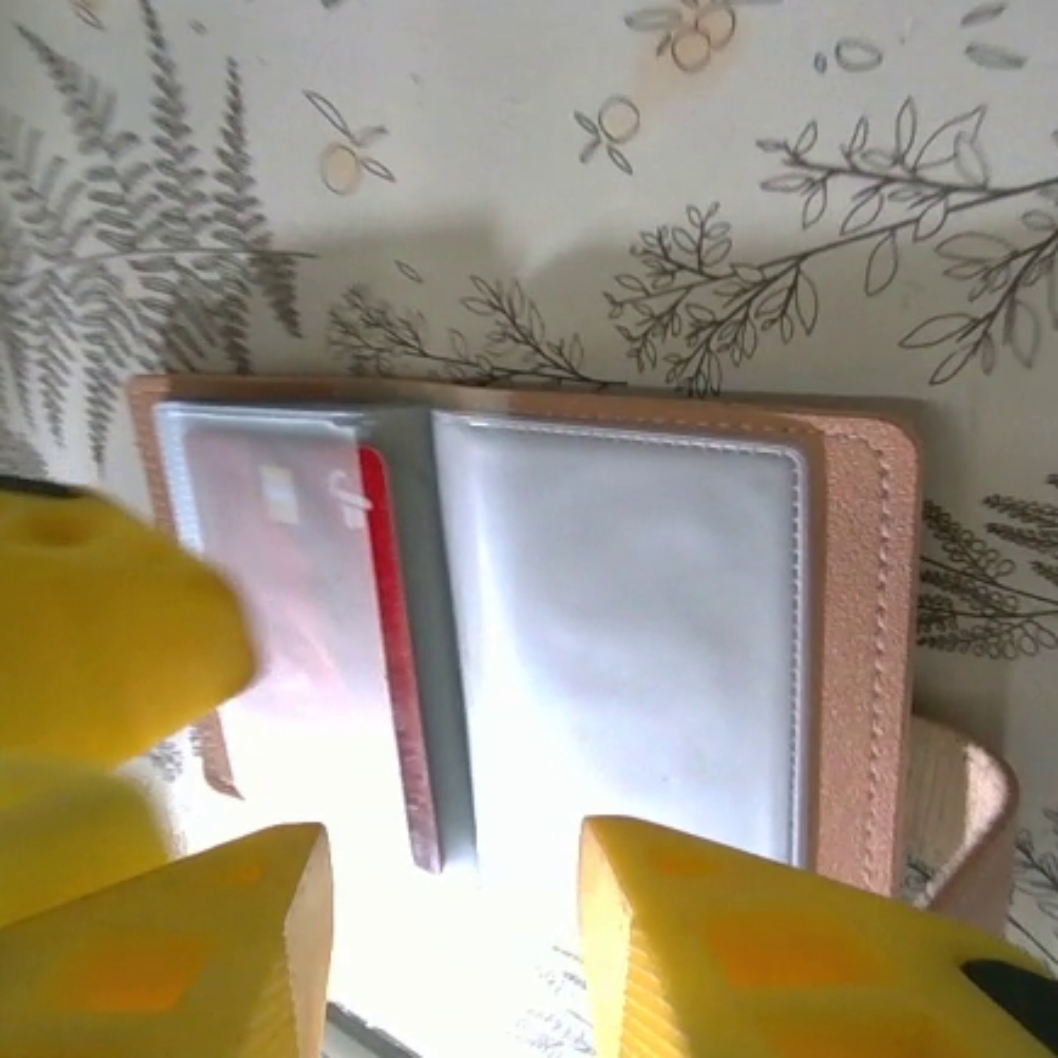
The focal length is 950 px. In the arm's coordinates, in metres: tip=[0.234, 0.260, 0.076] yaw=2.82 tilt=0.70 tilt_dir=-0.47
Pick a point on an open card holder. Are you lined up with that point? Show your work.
Open card holder: pixel (633, 601)
Going straight down, the gripper lands at: (692, 659)
Error right in the image ≈ -0.010 m
Error up in the image ≈ 0.005 m
Image right, in the arm's axes = (cos(yaw), sin(yaw)) = (cos(2.82), sin(2.82)) = (-0.949, 0.316)
Image up, in the arm's axes = (-sin(yaw), cos(yaw)) = (-0.316, -0.949)
Move = error right × image right + error up × image up = -0.010 × (-0.949, 0.316) + 0.005 × (-0.316, -0.949) = (0.008, -0.008) m
Target = tip + move = (0.234, 0.260) + (0.008, -0.008) = (0.242, 0.252) m
Length of the move = √(0.008² + (-0.008)²) = 0.011 m
Lined up (within 0.02 m)? 0.011 < 0.02, so yes
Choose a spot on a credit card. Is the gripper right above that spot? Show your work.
Credit card: pixel (305, 626)
Going straight down, the gripper lands at: (692, 659)
Error right in the image ≈ -0.077 m
Error up in the image ≈ -0.018 m, ignoring height (the point only appears above the landing spot because of the viewpoint)
Image right, in the arm's axes = (cos(yaw), sin(yaw)) = (cos(2.82), sin(2.82)) = (-0.949, 0.316)
Image up, in the arm's axes = (-sin(yaw), cos(yaw)) = (-0.316, -0.949)
Move = error right × image right + error up × image up = -0.077 × (-0.949, 0.316) + (-0.018) × (-0.316, -0.949) = (0.079, -0.007) m
Target = tip + move = (0.234, 0.260) + (0.079, -0.007) = (0.313, 0.253) m
Length of the move = √(0.079² + (-0.007)²) = 0.079 m
Lined up (within 0.02 m)? 0.079 ≥ 0.02, so no
